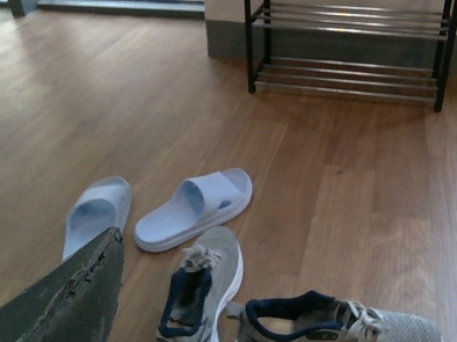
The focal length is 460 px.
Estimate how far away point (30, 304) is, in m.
0.074
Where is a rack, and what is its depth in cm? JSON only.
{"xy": [405, 85], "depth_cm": 126.4}
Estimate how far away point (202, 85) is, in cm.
128.4
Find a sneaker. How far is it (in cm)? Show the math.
Position in the image: (205, 279)
Opposite edges: (165, 306), (218, 320)
Size in the image = √((218 - 165)² + (320 - 306)²) = 55 px
Actual size ≈ 7.0 cm
Distance from the camera = focal length · actual size / size in the image = 460 · 7.0 / 55 = 58.5 cm
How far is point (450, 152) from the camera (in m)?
0.995
